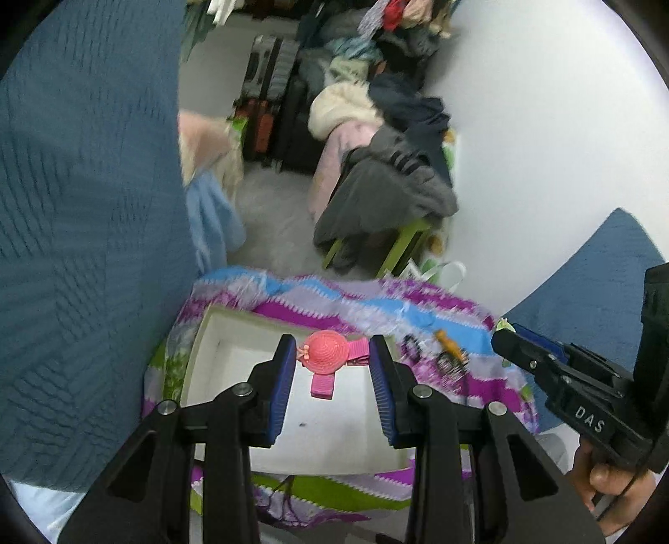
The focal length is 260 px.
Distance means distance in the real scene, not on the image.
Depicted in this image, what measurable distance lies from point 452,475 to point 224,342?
366 mm

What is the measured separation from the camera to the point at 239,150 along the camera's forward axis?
699 mm

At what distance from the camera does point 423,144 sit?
868mm

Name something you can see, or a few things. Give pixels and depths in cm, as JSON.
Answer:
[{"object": "pink hat hair clip", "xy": [325, 357], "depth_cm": 11.9}, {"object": "white box", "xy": [218, 334], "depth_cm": 33.2}]

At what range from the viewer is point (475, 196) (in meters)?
0.819

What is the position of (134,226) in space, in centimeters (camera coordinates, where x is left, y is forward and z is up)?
(17.5, 17.6, 4.4)

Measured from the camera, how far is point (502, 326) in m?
0.152

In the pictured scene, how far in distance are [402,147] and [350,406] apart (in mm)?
794

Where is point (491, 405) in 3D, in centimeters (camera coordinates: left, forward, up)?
(-5.1, 6.3, -4.1)

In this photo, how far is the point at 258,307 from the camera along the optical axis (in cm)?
39.8

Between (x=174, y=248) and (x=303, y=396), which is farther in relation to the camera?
(x=303, y=396)

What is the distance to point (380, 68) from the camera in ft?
3.410

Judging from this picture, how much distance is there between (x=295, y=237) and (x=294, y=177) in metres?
0.570

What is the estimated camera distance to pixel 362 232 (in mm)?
852

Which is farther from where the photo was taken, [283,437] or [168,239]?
[283,437]

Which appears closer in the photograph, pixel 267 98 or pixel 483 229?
pixel 483 229

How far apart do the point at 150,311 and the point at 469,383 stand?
54.3 centimetres

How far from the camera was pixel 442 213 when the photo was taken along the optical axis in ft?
2.336
